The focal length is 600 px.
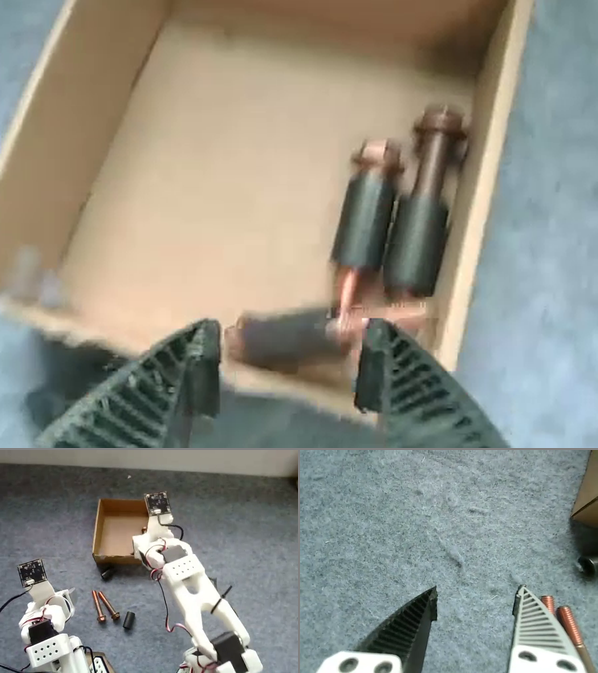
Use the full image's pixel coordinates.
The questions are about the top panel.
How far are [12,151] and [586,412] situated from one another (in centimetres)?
20.8

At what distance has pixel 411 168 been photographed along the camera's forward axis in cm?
23.2

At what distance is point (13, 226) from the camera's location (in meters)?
0.202

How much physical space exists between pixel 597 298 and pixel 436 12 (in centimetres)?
11.7

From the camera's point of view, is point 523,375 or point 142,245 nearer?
point 523,375

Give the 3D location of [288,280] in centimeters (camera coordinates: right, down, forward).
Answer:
(-0.4, 2.1, 22.4)

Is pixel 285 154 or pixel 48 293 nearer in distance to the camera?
pixel 48 293

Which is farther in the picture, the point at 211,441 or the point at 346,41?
the point at 346,41

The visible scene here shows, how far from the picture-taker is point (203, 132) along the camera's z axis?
24.5 cm

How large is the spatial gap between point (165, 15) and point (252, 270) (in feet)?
0.392

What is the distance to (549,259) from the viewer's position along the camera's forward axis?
21.9 centimetres

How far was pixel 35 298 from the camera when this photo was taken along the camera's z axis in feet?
0.674

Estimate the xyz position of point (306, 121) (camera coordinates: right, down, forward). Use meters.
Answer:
(0.003, -0.042, 0.242)

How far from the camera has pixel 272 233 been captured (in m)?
0.230

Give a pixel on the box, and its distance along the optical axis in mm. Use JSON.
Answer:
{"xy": [57, 142], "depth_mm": 214}

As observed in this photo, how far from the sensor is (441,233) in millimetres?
208

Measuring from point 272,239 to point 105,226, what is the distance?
0.068 meters

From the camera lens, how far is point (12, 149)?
19.4 cm
